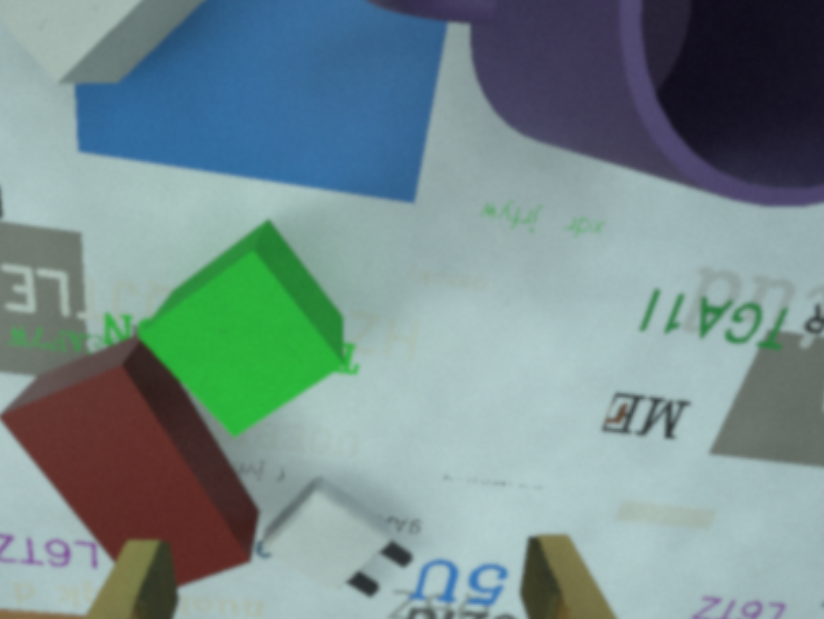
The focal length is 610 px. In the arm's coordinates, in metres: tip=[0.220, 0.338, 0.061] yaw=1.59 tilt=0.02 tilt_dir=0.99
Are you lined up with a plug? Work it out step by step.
Plug: pixel (332, 537)
Going straight down, the gripper lands at: (344, 372)
Gap right in the picture ~ -0.005 m
Gap up in the picture ~ -0.068 m
Picture right, in the arm's axes = (cos(yaw), sin(yaw)) = (cos(1.59), sin(1.59)) = (-0.019, 1.000)
Picture up, in the arm's axes = (-sin(yaw), cos(yaw)) = (-1.000, -0.019)
Move = gap right * picture right + gap up * picture up = -0.005 * (-0.019, 1.000) + (-0.068) * (-1.000, -0.019) = (0.068, -0.004) m
New position = tip + move = (0.220, 0.338) + (0.068, -0.004) = (0.288, 0.334) m
Length of the move = sqrt(0.068**2 + (-0.004)**2) = 0.068 m
Lined up (within 0.02 m)? 0.068 >= 0.02, so no
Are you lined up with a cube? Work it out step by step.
Cube: pixel (249, 330)
Going straight down, the gripper lands at: (344, 372)
Gap right in the picture ~ -0.028 m
Gap up in the picture ~ 0.035 m
Picture right, in the arm's axes = (cos(yaw), sin(yaw)) = (cos(1.59), sin(1.59)) = (-0.019, 1.000)
Picture up, in the arm's axes = (-sin(yaw), cos(yaw)) = (-1.000, -0.019)
Move = gap right * picture right + gap up * picture up = -0.028 * (-0.019, 1.000) + 0.035 * (-1.000, -0.019) = (-0.034, -0.029) m
New position = tip + move = (0.220, 0.338) + (-0.034, -0.029) = (0.186, 0.309) m
Length of the move = sqrt((-0.034)**2 + (-0.029)**2) = 0.045 m
Lined up (within 0.02 m)? 0.045 >= 0.02, so no
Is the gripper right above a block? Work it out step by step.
Block: pixel (135, 458)
Going straight down, the gripper lands at: (344, 372)
Gap right in the picture ~ -0.072 m
Gap up in the picture ~ -0.017 m
Picture right, in the arm's axes = (cos(yaw), sin(yaw)) = (cos(1.59), sin(1.59)) = (-0.019, 1.000)
Picture up, in the arm's axes = (-sin(yaw), cos(yaw)) = (-1.000, -0.019)
Move = gap right * picture right + gap up * picture up = -0.072 * (-0.019, 1.000) + (-0.017) * (-1.000, -0.019) = (0.018, -0.072) m
New position = tip + move = (0.220, 0.338) + (0.018, -0.072) = (0.238, 0.266) m
Length of the move = sqrt(0.018**2 + (-0.072)**2) = 0.074 m
Lined up (within 0.02 m)? 0.074 >= 0.02, so no
